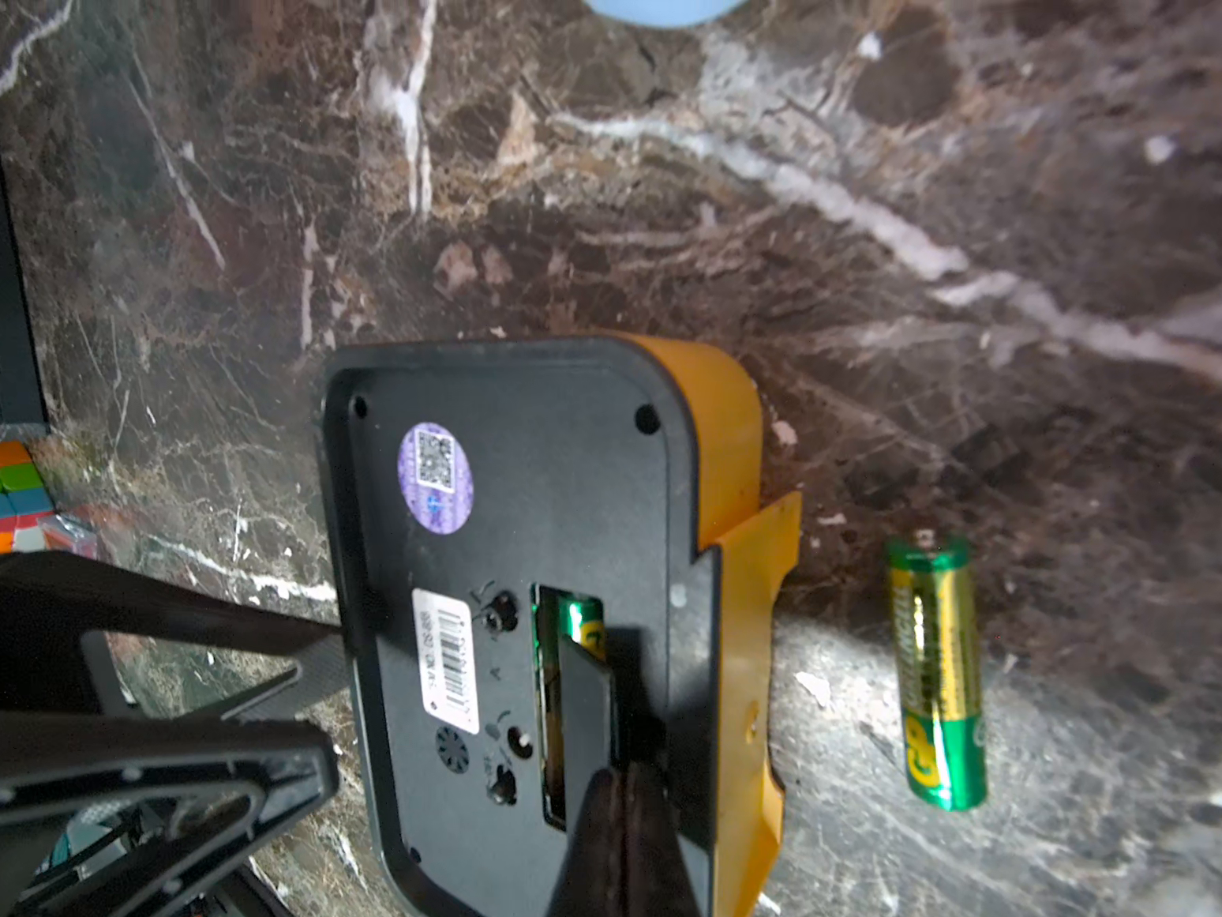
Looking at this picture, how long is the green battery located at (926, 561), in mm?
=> roughly 50 millimetres
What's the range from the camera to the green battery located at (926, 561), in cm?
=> roughly 9.4 centimetres
